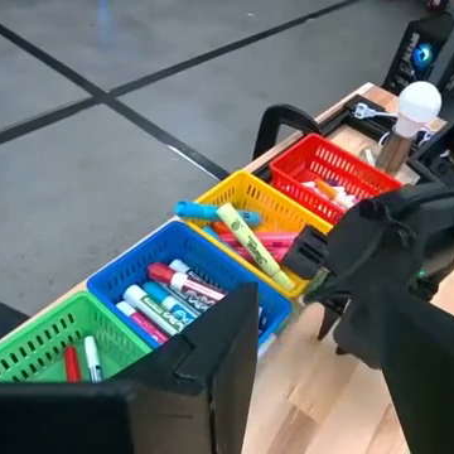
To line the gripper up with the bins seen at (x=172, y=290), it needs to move 12.1cm left.
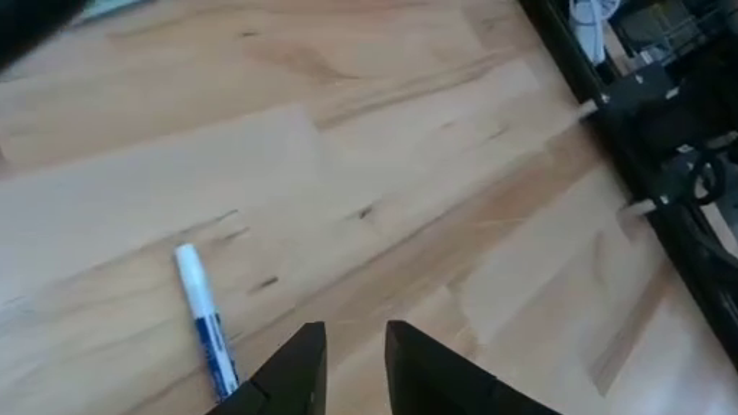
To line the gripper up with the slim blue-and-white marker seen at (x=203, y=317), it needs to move 5.7cm left.
